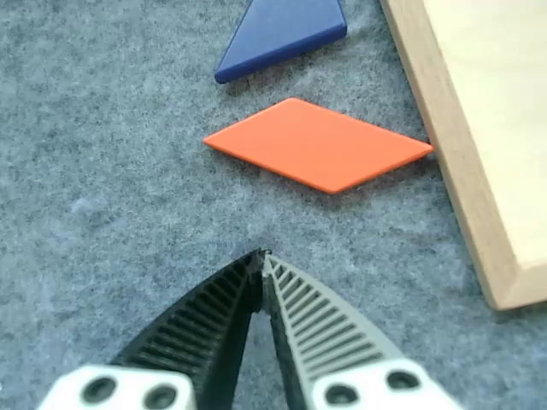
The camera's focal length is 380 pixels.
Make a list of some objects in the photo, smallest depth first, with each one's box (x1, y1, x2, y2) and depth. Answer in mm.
orange parallelogram block: [203, 98, 432, 194], 123 mm
wooden tray: [381, 0, 547, 309], 123 mm
blue triangle block: [215, 0, 347, 84], 128 mm

